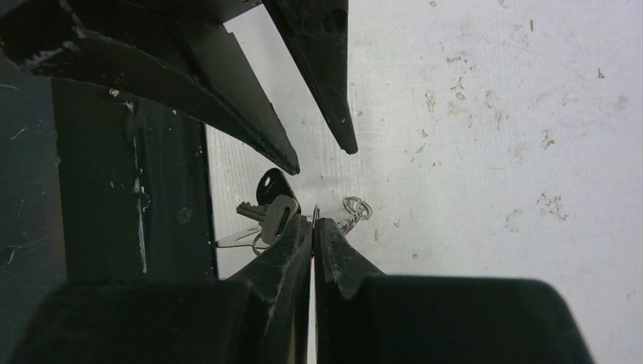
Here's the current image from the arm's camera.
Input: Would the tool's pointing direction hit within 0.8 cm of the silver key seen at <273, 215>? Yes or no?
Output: No.
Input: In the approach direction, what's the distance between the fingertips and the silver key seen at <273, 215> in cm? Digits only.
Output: 0.7
